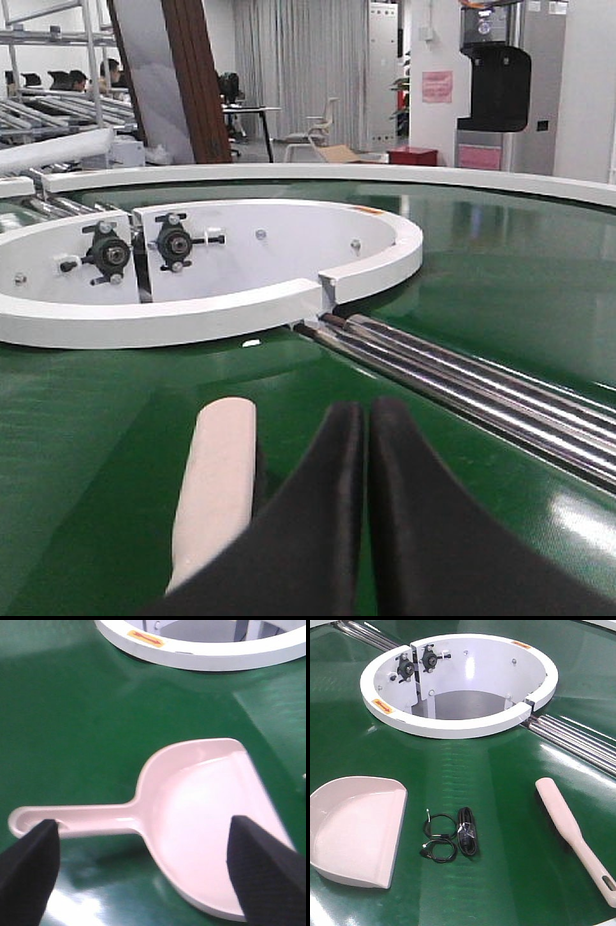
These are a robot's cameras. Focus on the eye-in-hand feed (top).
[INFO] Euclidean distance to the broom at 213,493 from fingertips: 8.8 in
